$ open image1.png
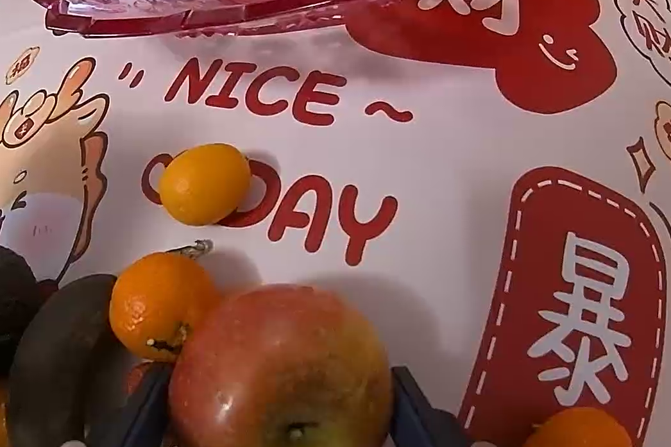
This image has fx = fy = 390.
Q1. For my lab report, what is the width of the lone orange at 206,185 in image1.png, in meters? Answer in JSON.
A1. {"answer_m": 0.037}

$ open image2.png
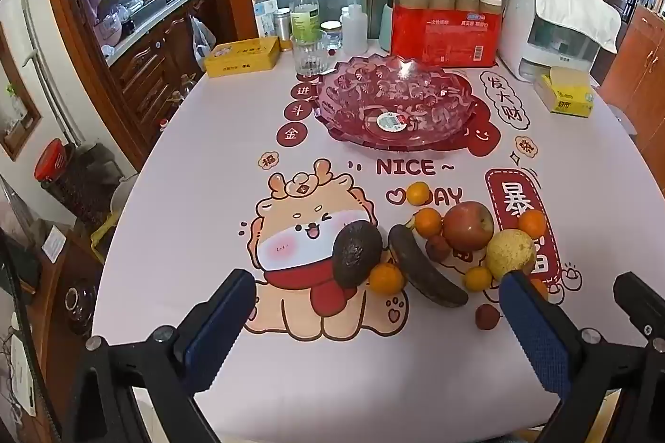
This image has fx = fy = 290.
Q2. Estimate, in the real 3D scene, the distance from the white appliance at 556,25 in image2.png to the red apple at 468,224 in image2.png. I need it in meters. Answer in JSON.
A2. {"answer_m": 0.555}

